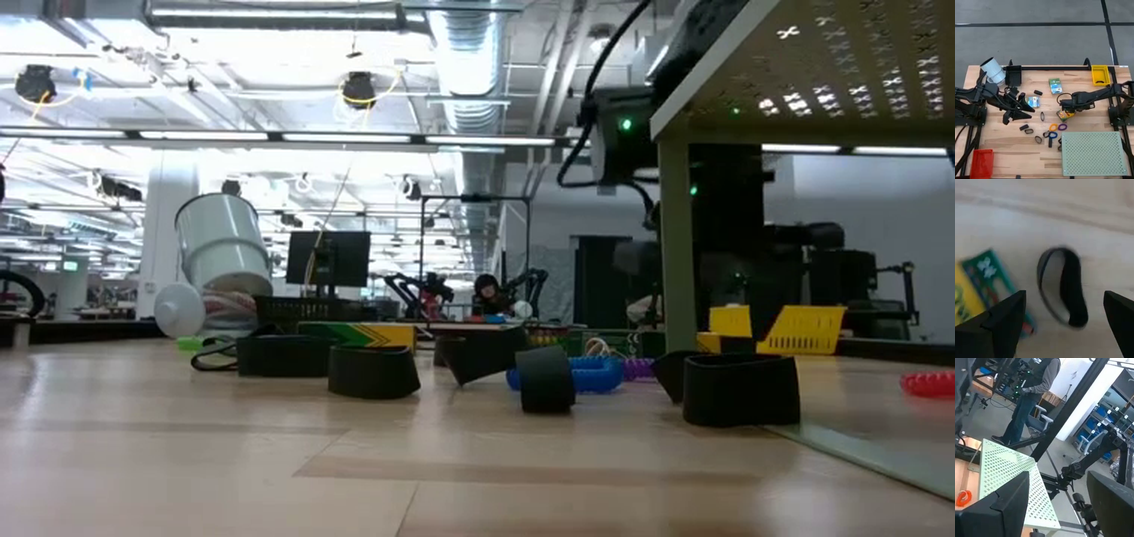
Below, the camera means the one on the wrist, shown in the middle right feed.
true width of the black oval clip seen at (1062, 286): 3.2 cm
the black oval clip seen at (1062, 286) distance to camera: 12.4 cm
